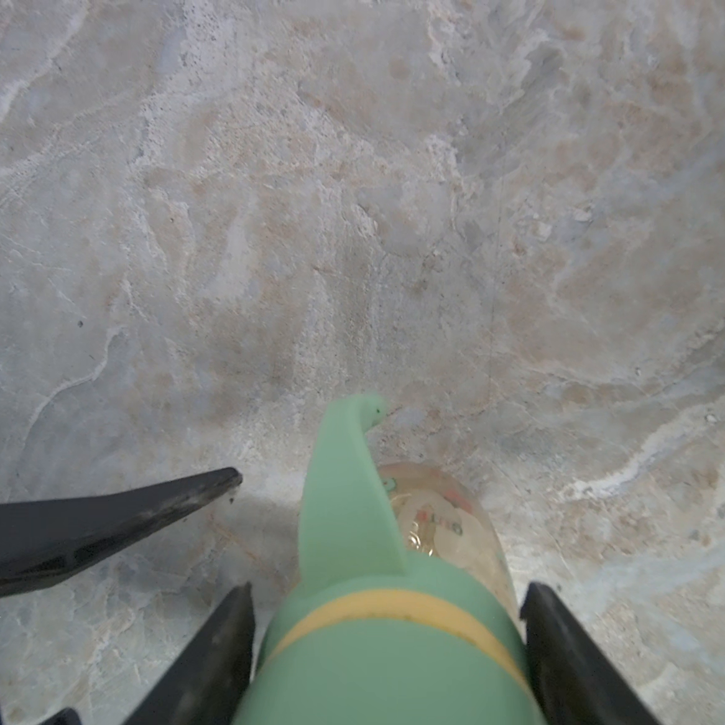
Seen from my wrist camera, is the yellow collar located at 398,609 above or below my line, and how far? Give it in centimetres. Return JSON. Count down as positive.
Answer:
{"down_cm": -2.2}
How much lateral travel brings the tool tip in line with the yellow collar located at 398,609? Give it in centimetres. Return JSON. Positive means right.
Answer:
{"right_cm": -0.1}
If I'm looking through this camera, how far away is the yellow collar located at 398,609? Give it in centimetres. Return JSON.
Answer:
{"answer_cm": 7.2}
